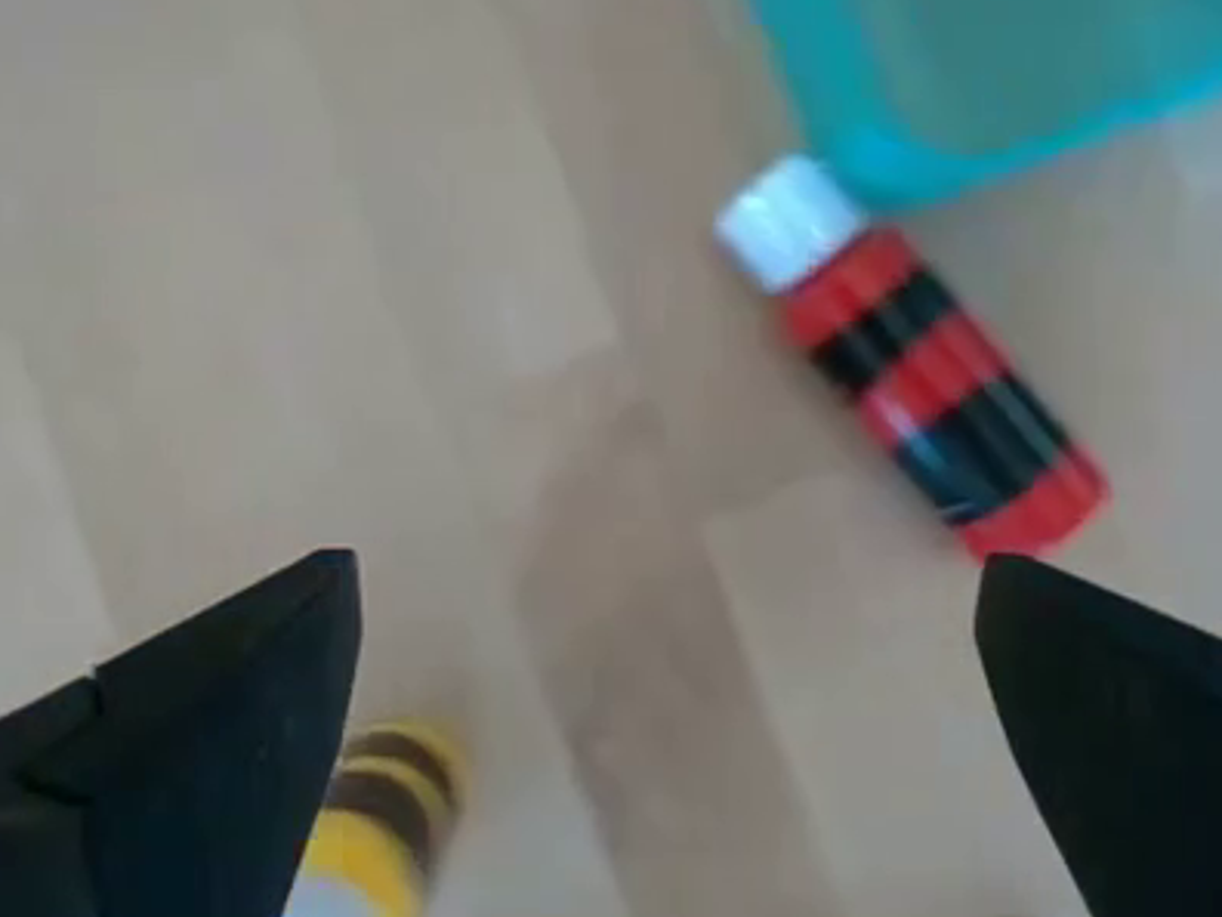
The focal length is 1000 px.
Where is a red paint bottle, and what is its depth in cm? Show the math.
Position in the image: (881, 325)
Edges: (759, 180), (1057, 538)
Apparent size = √((1057 − 759)² + (538 − 180)²) = 466 px
Actual size ≈ 10.6 cm
Depth = focal length × actual size ÷ apparent size = 1000 × 10.6 ÷ 466 = 22.7 cm
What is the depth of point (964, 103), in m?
0.242
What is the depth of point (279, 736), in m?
0.085
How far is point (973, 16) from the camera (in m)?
0.243
